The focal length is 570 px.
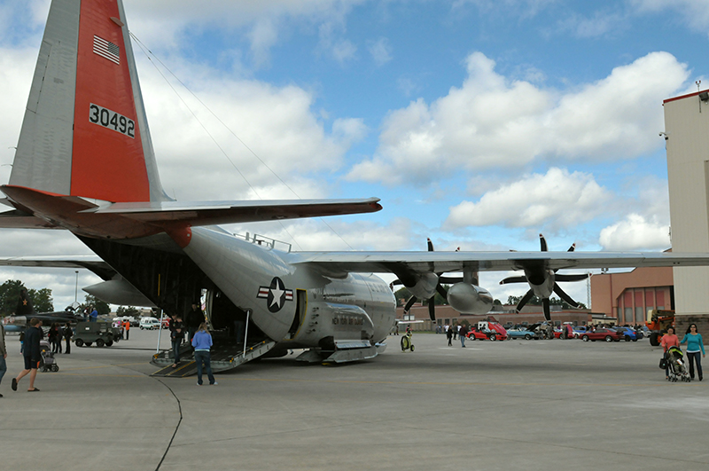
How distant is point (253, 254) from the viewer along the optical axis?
15.9m

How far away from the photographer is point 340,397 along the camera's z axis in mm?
11078

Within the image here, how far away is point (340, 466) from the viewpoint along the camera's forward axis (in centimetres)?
581

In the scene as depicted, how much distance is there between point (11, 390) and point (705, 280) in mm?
32240

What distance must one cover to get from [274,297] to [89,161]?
7.10 metres

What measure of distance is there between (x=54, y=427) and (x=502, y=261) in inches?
503

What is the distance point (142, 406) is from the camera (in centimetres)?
962

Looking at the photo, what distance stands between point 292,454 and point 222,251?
8.84 metres

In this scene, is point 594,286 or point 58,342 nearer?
point 58,342

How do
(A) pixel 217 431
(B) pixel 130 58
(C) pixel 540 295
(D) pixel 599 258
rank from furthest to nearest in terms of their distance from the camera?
(C) pixel 540 295
(D) pixel 599 258
(B) pixel 130 58
(A) pixel 217 431

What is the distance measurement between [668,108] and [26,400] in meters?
34.6

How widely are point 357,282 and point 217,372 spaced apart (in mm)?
7315

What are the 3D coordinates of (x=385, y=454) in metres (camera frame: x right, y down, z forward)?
(0.35, 2.44, 6.31)

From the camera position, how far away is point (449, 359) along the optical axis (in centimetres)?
2209

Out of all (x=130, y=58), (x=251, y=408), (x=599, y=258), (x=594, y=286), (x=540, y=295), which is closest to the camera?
(x=251, y=408)

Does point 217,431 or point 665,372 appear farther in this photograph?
point 665,372

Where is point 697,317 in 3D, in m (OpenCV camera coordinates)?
(18.50, 4.45, 30.56)

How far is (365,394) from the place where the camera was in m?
11.6

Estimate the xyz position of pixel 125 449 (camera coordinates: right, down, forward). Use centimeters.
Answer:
(-263, 245, 650)

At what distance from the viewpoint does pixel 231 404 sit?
10.0 metres

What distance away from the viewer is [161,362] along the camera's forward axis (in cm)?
1611

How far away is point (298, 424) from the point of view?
8164 mm

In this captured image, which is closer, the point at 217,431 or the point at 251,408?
the point at 217,431
